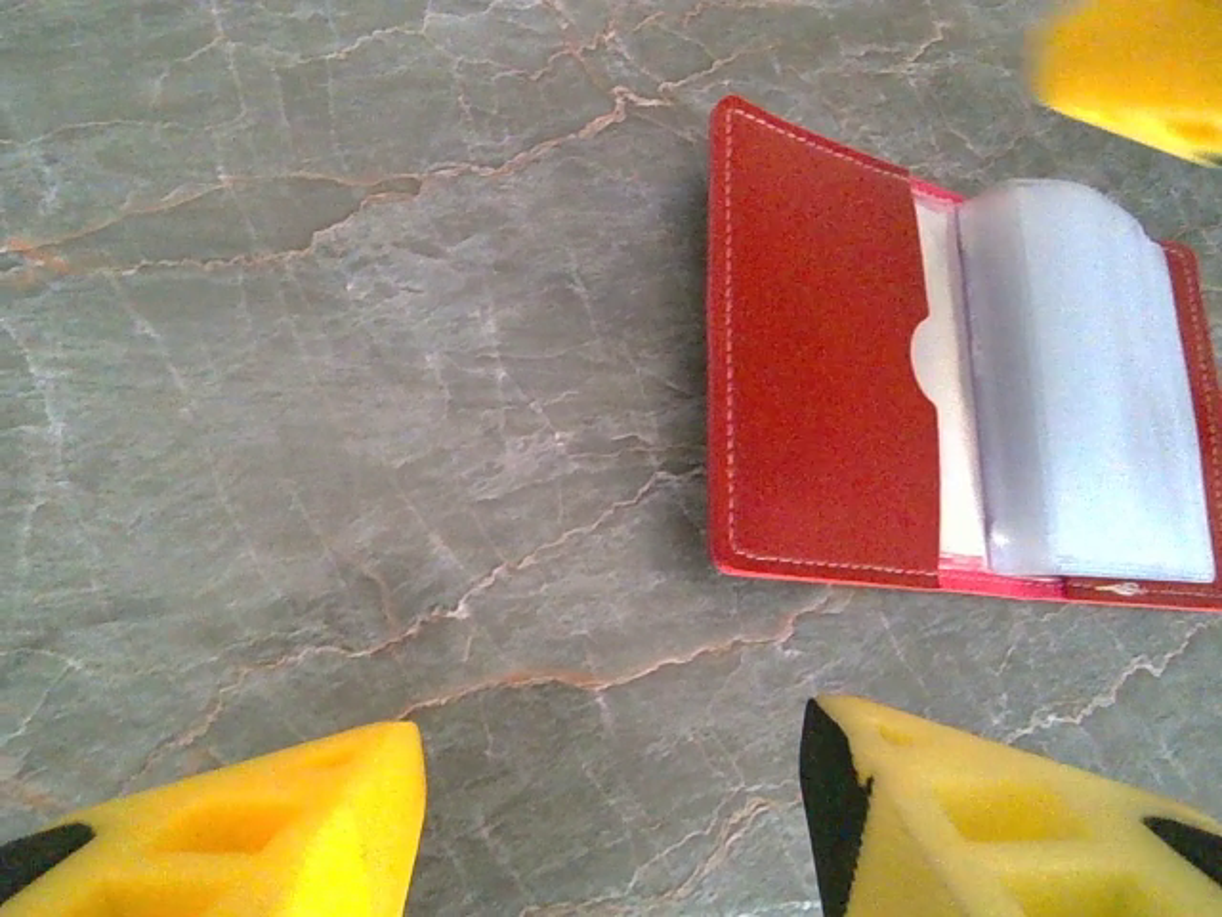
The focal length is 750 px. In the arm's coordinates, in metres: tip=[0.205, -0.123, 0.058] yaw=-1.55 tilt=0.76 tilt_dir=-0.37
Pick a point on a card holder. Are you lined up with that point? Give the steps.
Card holder: at (829, 444)
Where the gripper would land if lowered straight down: (523, 707)
Offset right in the picture: about 0.061 m
Offset up in the picture: about 0.052 m
Picture right, in the arm's axes = (cos(yaw), sin(yaw)) = (cos(-1.55), sin(-1.55)) = (0.021, -1.000)
Picture up, in the arm's axes = (-sin(yaw), cos(yaw)) = (1.000, 0.021)
Move = offset right * picture right + offset up * picture up = 0.061 * (0.021, -1.000) + 0.052 * (1.000, 0.021) = (0.053, -0.060) m
New position = tip + move = (0.205, -0.123) + (0.053, -0.060) = (0.258, -0.183) m
Distance to move = sqrt(0.053^2 + (-0.060)^2) = 0.080 m
Lined up (within 0.02 m)? 0.080 >= 0.02, so no
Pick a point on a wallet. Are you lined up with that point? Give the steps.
Wallet: at (965, 390)
Where the gripper would land if lowered straight down: (523, 707)
Offset right in the picture: about 0.104 m
Offset up in the picture: about 0.070 m
Picture right, in the arm's axes = (cos(yaw), sin(yaw)) = (cos(-1.55), sin(-1.55)) = (0.021, -1.000)
Picture up, in the arm's axes = (-sin(yaw), cos(yaw)) = (1.000, 0.021)
Move = offset right * picture right + offset up * picture up = 0.104 * (0.021, -1.000) + 0.070 * (1.000, 0.021) = (0.072, -0.103) m
New position = tip + move = (0.205, -0.123) + (0.072, -0.103) = (0.277, -0.226) m
Distance to move = sqrt(0.072^2 + (-0.103)^2) = 0.126 m
Lined up (within 0.02 m)? 0.126 >= 0.02, so no
